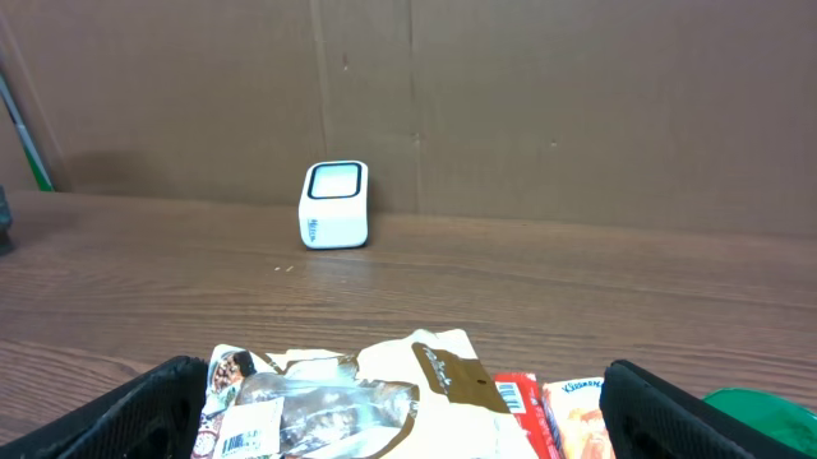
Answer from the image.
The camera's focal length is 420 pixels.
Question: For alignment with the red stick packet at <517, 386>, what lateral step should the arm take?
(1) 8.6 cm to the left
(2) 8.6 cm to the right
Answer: 2

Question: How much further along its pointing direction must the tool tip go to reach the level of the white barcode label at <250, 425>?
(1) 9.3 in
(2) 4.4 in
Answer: 2

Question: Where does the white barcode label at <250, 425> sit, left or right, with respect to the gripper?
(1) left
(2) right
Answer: 1

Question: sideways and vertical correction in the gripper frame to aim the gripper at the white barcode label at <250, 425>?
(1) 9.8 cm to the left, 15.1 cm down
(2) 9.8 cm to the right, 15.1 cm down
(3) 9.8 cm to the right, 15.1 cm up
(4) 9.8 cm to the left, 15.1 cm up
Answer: 1

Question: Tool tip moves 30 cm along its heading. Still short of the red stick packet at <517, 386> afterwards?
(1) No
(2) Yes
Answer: 1

